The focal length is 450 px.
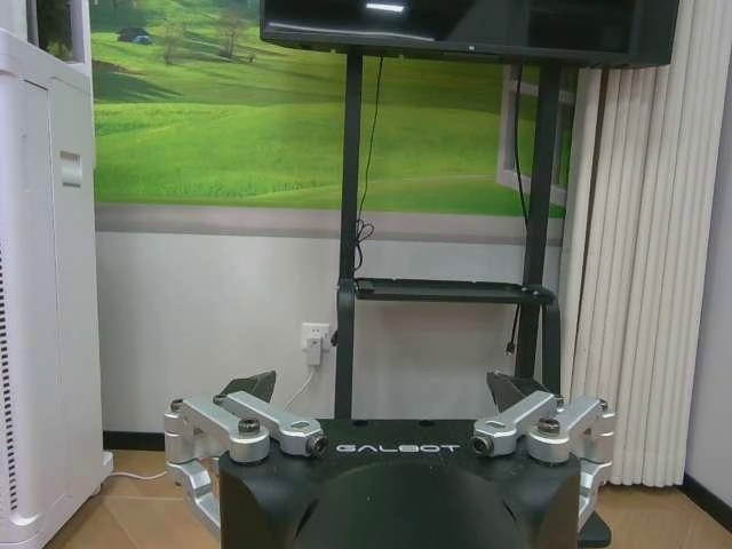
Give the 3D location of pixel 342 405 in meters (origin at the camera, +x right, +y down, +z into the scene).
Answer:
(-0.044, 0.303, 1.062)

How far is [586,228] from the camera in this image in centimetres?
119.6

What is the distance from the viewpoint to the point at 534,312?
123.8 centimetres

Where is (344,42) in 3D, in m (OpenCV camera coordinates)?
(-0.036, -0.532, 1.005)

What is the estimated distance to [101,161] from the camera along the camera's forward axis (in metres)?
1.267

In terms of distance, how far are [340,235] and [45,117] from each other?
739 millimetres

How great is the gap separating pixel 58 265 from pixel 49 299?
7.4 centimetres

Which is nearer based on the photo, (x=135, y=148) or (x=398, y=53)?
(x=398, y=53)

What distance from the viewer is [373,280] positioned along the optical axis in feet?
3.987

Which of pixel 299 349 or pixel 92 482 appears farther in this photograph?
pixel 299 349

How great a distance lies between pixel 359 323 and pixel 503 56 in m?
0.803

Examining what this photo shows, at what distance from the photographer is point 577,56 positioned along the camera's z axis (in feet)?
3.426

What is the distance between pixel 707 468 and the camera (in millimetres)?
1226

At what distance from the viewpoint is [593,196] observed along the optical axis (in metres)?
1.191

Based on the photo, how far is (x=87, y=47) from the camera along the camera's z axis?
1.231 m

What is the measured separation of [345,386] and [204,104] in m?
0.874

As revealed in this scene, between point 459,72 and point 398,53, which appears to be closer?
point 398,53

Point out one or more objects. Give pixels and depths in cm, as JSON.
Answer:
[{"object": "big black TV screen", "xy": [469, 26], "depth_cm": 101.6}]
